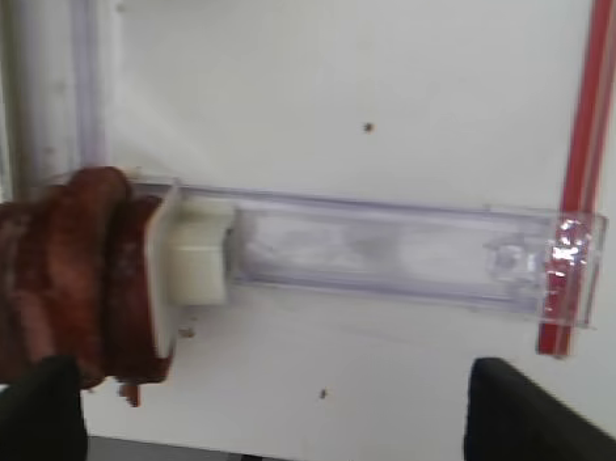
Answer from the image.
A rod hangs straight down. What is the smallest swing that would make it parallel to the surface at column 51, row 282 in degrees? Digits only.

73

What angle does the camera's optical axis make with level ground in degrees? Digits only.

73

